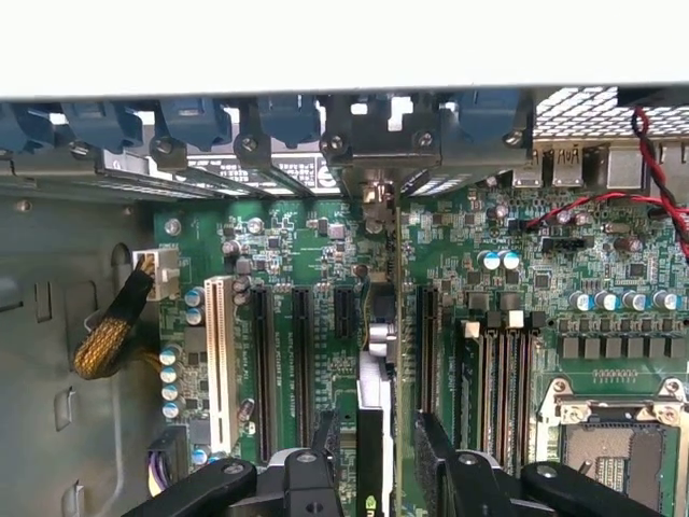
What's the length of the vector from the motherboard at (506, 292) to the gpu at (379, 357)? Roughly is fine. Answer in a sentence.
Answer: It's about 85mm.
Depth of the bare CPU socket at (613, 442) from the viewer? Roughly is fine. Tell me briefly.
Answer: Roughly 212mm.
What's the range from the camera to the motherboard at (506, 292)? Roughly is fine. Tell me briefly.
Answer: 206mm or so.
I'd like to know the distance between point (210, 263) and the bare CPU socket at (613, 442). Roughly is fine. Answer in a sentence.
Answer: It's about 222mm.
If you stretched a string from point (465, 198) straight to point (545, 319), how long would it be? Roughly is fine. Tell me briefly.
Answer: About 67mm.
